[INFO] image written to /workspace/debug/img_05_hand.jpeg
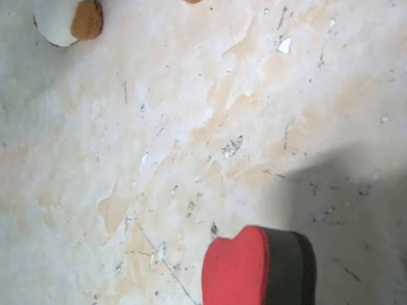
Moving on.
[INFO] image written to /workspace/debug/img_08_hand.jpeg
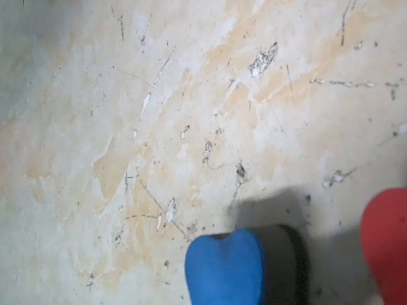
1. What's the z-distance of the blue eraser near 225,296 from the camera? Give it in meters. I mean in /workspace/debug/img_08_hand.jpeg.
0.104 metres
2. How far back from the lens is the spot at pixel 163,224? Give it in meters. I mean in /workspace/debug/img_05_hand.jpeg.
0.220 metres
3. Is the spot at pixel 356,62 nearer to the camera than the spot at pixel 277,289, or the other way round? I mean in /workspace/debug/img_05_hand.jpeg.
The spot at pixel 277,289
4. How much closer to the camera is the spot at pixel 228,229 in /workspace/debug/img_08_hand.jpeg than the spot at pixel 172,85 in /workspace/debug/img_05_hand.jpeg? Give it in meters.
0.082 metres
